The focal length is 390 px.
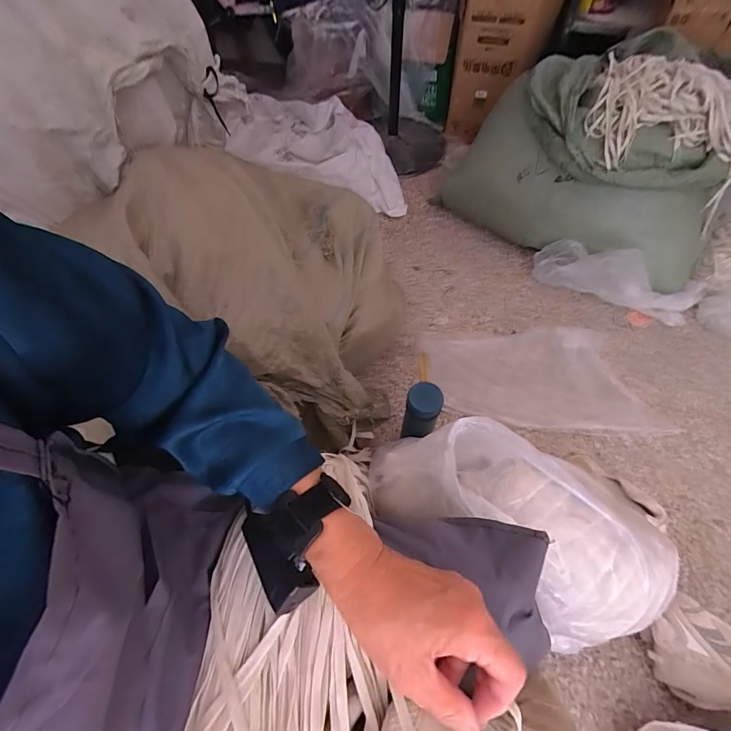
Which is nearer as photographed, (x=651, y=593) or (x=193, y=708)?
(x=193, y=708)

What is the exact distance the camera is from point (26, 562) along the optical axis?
0.18 m

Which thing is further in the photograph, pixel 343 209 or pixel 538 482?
pixel 343 209

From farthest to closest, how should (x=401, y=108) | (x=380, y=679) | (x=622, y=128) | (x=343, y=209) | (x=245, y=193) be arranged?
(x=401, y=108)
(x=622, y=128)
(x=343, y=209)
(x=245, y=193)
(x=380, y=679)

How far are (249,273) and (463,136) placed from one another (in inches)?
41.51

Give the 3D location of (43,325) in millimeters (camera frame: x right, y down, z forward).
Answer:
(-151, -19, 185)

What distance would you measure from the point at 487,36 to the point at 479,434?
114.6cm

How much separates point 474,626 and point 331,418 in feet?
1.67

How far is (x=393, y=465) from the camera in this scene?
599mm

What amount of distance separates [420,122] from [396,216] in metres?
0.44

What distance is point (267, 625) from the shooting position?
293 mm

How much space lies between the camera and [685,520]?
0.77 meters

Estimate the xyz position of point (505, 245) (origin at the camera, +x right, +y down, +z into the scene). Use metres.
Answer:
(0.402, -0.344, 1.133)

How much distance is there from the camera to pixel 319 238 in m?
0.73

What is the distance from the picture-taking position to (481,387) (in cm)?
90.6

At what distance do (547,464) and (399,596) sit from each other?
31.8 cm

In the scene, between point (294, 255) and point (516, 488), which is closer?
point (516, 488)

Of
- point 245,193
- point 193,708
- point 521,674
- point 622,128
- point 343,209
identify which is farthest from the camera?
point 622,128

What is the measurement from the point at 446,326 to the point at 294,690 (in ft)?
2.86

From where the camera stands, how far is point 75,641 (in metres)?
0.17

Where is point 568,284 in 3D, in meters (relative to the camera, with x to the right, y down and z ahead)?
(0.534, -0.214, 1.037)

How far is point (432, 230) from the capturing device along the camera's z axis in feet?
3.93

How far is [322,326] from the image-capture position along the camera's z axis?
67.0cm
